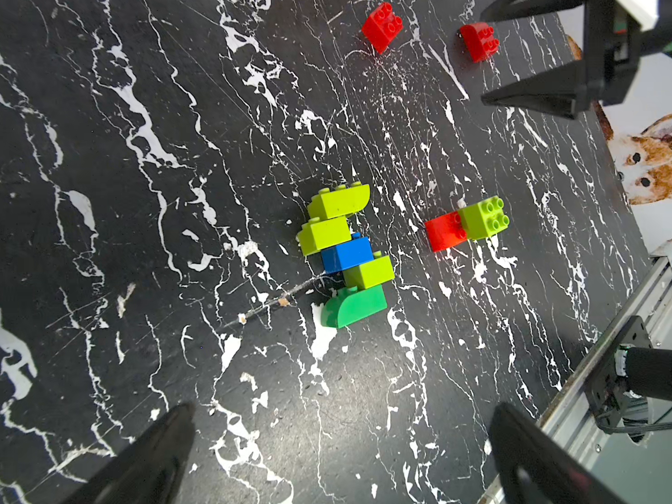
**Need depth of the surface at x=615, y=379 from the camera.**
0.418 meters

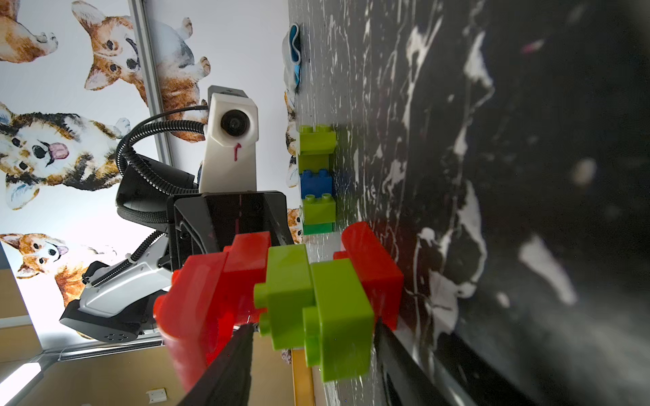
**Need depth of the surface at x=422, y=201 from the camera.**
0.074 meters

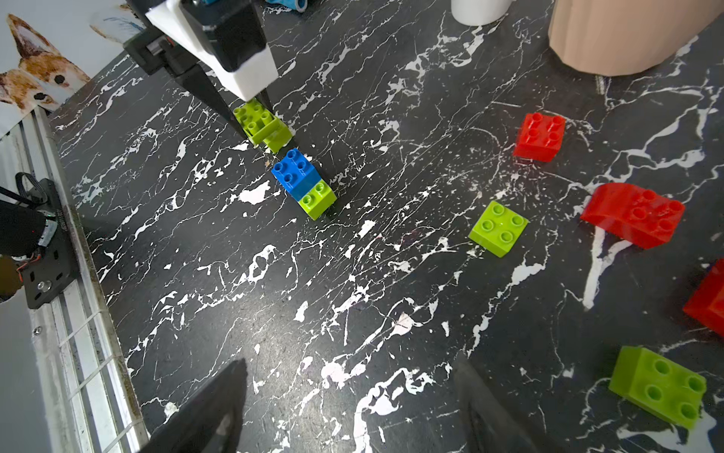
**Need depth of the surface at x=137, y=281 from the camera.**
0.302 meters

